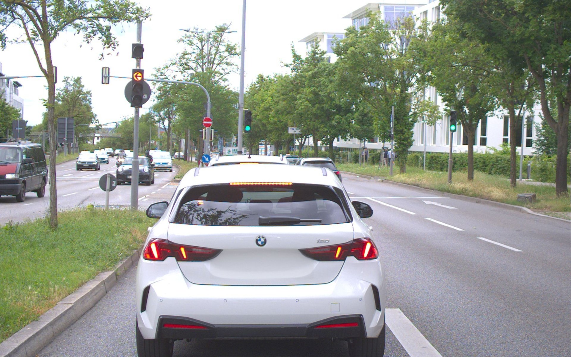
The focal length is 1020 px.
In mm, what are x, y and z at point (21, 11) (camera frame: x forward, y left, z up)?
(15577, 4004, 2486)

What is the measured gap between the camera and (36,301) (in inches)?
361

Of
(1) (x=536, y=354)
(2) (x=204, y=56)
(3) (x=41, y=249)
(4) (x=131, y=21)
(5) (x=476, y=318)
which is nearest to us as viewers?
(1) (x=536, y=354)

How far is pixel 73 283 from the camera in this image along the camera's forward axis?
10258 mm

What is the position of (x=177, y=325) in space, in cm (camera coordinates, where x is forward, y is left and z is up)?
(676, 70, -100)

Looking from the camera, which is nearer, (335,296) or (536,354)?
(335,296)

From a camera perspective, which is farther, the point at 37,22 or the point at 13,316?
the point at 37,22

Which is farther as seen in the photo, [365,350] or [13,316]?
[13,316]

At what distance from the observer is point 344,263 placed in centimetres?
698

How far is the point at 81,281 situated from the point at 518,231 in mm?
12971

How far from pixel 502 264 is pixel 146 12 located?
6752 millimetres

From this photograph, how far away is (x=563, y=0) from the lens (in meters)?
19.0

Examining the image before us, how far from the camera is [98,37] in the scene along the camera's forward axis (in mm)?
16155

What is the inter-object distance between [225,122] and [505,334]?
58499 millimetres

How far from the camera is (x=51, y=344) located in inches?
318

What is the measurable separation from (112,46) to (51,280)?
5860 millimetres

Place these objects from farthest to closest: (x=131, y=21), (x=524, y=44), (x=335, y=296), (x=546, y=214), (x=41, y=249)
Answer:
(x=524, y=44) > (x=546, y=214) > (x=131, y=21) > (x=41, y=249) > (x=335, y=296)

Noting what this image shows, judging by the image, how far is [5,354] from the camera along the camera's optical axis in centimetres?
712

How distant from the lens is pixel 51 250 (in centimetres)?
1366

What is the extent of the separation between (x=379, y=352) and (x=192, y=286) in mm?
1412

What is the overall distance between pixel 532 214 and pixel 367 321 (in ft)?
71.8

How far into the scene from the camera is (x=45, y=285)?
10.4 meters

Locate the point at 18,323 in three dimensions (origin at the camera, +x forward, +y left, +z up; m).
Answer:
(8.31, 2.16, -1.21)
